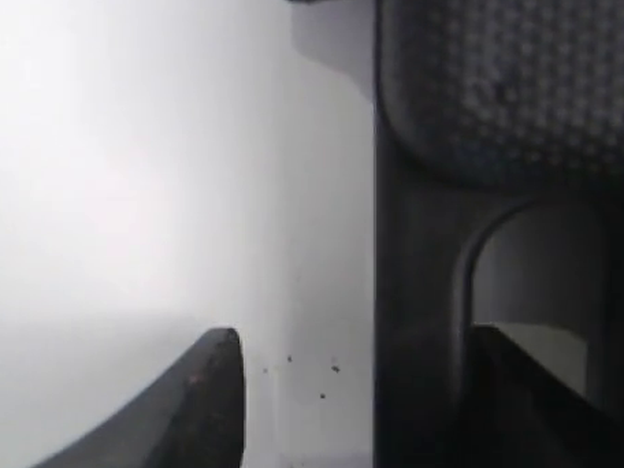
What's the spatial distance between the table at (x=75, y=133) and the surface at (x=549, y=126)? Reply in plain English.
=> They're about 9.6 centimeters apart.
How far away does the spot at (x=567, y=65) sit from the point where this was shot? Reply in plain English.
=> It's about 7.2 centimeters away.
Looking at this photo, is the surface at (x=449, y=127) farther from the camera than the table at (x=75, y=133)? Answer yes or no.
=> No.
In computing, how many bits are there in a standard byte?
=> Eight bits
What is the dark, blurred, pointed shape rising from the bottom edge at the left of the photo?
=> A gripper finger
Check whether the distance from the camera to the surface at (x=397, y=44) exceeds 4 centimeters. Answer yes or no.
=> Yes.
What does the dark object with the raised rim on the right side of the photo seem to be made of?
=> It seems to be made of plastic.
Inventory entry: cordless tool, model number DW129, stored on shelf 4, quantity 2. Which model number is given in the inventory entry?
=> DW129
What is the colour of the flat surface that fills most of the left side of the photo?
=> White
